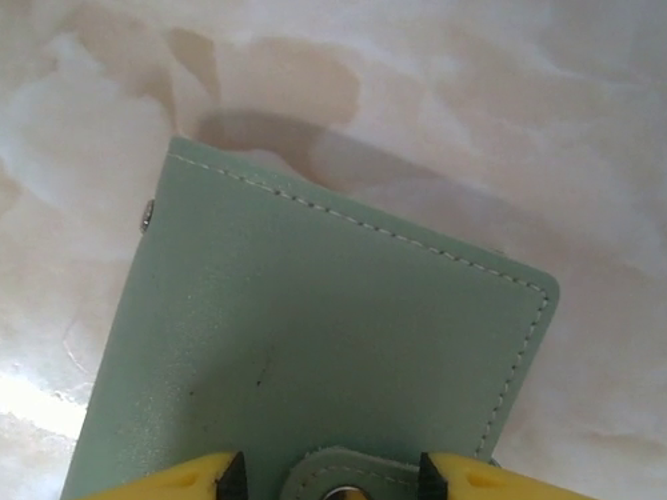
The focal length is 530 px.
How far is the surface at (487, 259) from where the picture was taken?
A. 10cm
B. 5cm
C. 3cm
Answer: A
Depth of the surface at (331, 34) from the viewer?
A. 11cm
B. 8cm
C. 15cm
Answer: A
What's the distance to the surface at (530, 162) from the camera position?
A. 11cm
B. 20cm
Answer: A
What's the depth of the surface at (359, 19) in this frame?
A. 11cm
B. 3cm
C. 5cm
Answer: A
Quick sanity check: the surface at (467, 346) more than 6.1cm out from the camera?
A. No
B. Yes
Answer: B
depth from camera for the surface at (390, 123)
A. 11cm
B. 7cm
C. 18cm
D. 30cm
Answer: A
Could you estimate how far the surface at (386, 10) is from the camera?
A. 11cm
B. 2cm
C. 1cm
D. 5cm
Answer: A
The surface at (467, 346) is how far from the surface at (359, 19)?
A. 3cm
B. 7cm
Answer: B
